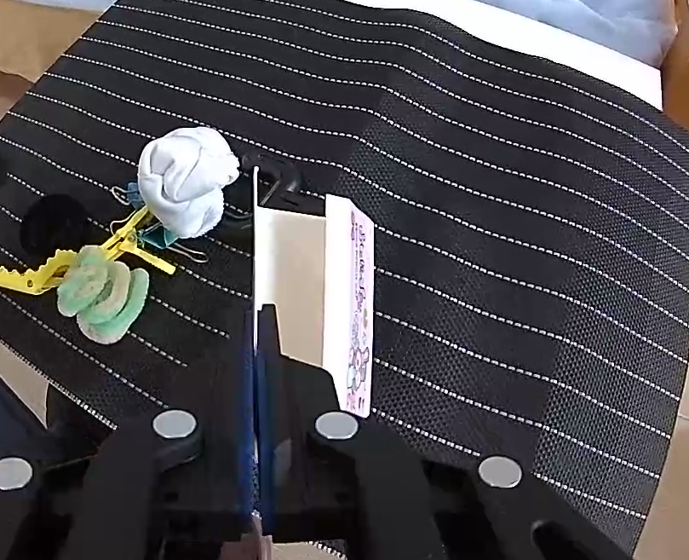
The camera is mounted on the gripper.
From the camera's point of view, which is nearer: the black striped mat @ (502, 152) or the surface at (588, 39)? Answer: black striped mat @ (502, 152)
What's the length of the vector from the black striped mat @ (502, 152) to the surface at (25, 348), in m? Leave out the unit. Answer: 0.267
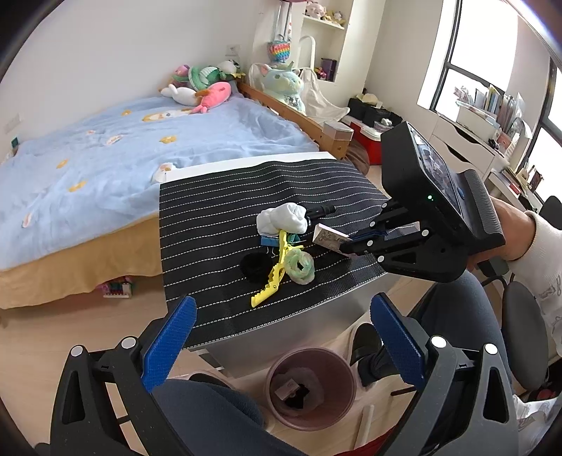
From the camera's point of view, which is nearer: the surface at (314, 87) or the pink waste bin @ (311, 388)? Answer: pink waste bin @ (311, 388)
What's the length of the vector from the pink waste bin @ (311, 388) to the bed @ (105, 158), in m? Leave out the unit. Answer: 1.008
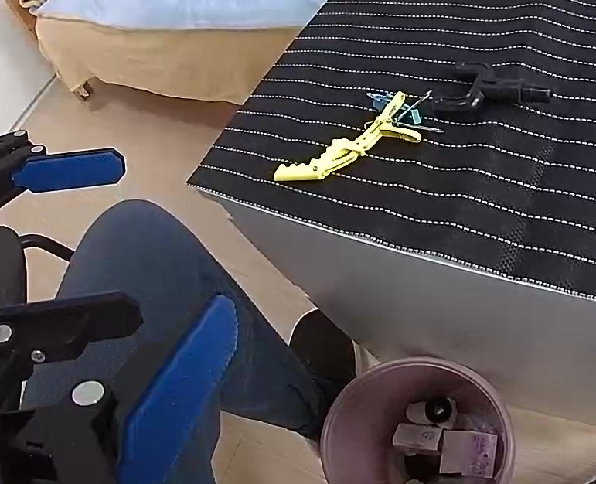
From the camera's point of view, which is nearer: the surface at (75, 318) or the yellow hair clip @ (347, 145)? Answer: surface at (75, 318)
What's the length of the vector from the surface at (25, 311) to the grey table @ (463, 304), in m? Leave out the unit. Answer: 0.261
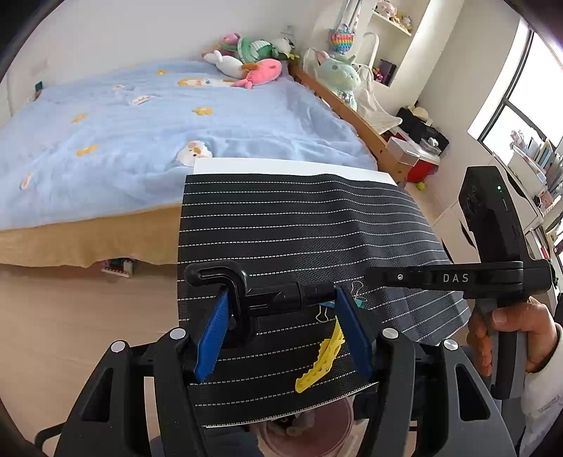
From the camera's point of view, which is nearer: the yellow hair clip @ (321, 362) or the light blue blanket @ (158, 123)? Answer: yellow hair clip
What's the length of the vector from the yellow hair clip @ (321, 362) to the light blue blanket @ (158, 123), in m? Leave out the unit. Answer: 0.646
